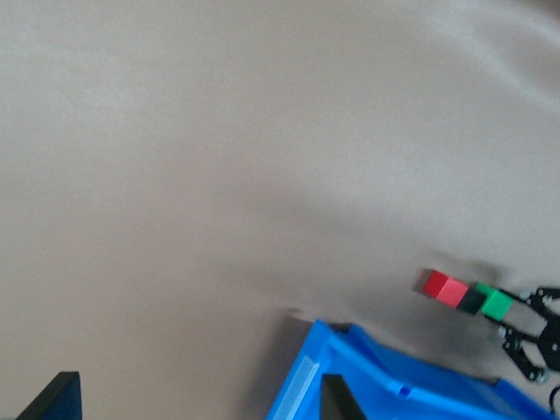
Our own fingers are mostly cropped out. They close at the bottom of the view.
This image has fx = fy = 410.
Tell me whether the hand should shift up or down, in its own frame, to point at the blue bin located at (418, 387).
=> Down
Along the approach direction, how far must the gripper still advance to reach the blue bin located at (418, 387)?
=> 11.1 in
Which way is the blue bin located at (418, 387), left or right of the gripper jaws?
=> Right
